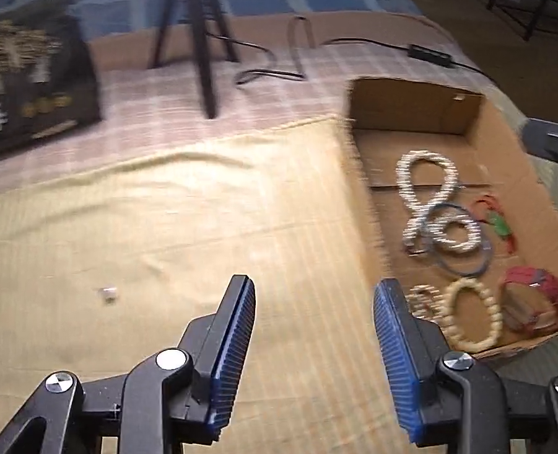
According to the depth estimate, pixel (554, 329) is 23.9 centimetres from the camera.
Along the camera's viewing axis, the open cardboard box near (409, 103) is 35.9 centimetres out.
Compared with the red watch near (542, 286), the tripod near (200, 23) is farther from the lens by 11.4 centimetres.
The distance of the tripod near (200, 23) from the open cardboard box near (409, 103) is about 22.9 centimetres.
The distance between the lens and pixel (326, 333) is 26.7 centimetres.
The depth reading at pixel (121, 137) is 36.1 centimetres.
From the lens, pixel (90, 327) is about 25.4 centimetres away.
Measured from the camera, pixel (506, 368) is 25.1 centimetres away.
